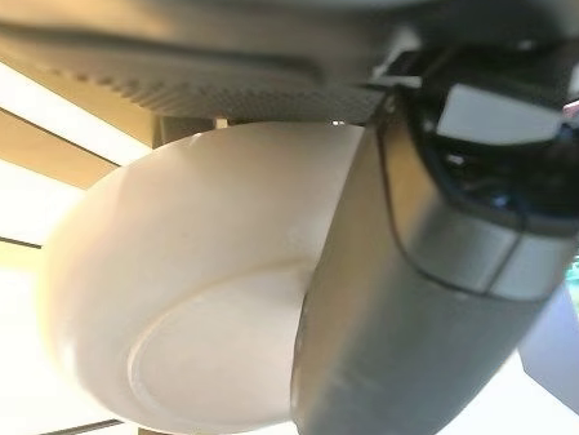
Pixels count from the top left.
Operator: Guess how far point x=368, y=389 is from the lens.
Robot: 0.069 m from the camera.
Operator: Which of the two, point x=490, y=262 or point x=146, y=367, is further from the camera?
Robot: point x=146, y=367
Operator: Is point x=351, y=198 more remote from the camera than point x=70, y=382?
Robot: No.
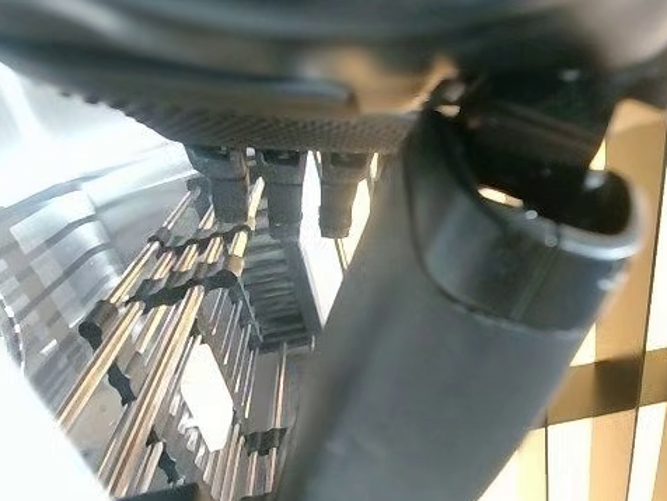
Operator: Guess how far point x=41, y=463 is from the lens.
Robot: 0.069 m from the camera.
